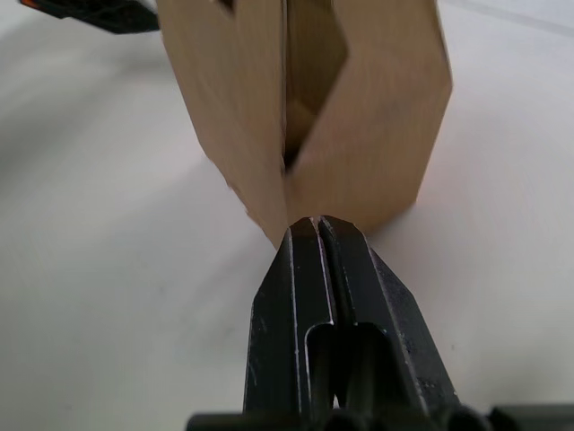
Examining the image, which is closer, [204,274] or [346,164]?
[346,164]

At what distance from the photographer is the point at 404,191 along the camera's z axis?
0.144m

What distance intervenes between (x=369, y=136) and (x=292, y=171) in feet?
0.093

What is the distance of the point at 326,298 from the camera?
2.50 inches

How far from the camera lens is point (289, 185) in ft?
0.323

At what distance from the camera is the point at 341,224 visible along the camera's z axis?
0.085 meters

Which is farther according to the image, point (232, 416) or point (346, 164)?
point (346, 164)

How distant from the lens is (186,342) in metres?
0.141

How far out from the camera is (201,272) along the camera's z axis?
0.518 feet

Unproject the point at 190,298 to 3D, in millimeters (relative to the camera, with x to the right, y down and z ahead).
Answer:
(-43, 36, 152)

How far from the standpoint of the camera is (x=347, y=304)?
0.062m

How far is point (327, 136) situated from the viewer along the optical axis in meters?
0.098

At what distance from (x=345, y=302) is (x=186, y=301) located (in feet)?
0.349

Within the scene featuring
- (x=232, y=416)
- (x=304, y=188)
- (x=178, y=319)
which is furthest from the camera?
(x=178, y=319)

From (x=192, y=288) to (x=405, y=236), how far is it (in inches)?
3.76

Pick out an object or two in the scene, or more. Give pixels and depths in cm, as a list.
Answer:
- box [358,125]: 10.2 cm

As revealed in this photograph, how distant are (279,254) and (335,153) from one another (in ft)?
0.133

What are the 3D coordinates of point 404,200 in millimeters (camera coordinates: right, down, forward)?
(50, -7, 150)
